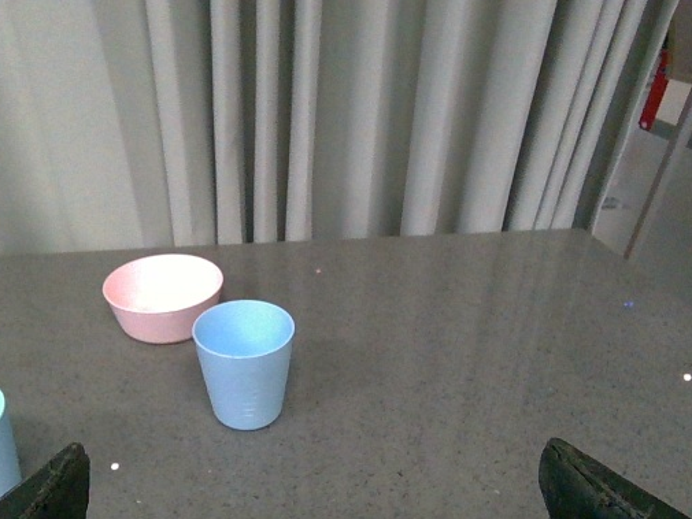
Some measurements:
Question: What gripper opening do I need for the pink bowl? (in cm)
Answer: The pink bowl: about 11.2cm.

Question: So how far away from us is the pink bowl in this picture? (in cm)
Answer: It's about 59.4cm away.

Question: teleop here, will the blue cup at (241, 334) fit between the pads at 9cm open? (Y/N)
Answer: Y

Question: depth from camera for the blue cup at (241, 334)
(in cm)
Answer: About 44.9cm from the camera.

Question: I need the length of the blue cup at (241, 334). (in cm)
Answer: It measures roughly 10.3cm.

